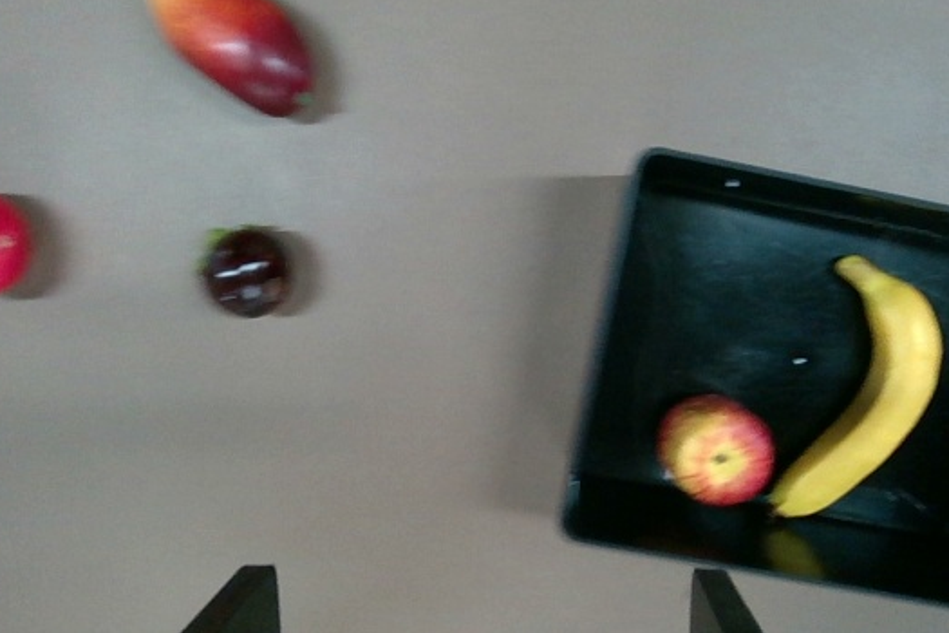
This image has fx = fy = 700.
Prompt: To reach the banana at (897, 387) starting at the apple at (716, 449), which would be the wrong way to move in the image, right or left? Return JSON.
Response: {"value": "left"}

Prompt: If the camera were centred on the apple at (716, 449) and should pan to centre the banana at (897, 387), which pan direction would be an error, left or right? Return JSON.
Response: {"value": "left"}

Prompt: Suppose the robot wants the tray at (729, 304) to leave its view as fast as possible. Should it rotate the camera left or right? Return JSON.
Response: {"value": "left"}

